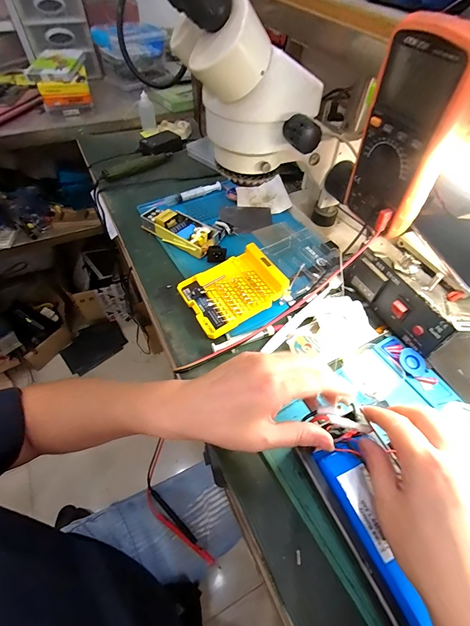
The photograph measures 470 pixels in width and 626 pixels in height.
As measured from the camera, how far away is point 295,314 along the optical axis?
1.426 ft

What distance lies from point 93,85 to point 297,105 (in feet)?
2.717

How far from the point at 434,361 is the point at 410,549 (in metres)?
0.272

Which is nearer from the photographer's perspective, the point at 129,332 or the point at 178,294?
the point at 178,294

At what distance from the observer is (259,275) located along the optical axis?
1.475 feet

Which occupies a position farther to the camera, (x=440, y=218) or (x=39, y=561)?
(x=440, y=218)

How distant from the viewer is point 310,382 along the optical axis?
0.245m

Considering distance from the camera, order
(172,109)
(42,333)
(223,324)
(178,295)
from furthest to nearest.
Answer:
1. (42,333)
2. (172,109)
3. (178,295)
4. (223,324)

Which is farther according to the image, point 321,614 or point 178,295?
point 178,295

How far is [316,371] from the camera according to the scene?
0.845 feet

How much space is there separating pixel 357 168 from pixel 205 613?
107.6cm

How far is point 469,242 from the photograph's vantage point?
0.524 meters

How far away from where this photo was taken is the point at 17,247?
2.855 feet

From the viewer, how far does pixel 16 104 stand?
73.2cm

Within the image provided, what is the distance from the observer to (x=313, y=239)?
20.59 inches

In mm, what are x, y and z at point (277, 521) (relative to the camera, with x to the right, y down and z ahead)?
(42, 203, 292)

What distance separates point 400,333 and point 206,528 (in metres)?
0.435

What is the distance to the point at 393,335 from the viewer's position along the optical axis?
0.422 meters

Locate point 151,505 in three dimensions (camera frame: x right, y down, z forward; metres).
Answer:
(-0.139, 0.324, 0.511)

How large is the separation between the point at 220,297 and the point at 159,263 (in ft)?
0.435

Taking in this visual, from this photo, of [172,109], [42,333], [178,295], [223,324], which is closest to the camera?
[223,324]

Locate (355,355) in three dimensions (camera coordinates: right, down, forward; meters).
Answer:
(0.163, 0.057, 0.401)

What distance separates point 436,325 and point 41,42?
113.2 centimetres
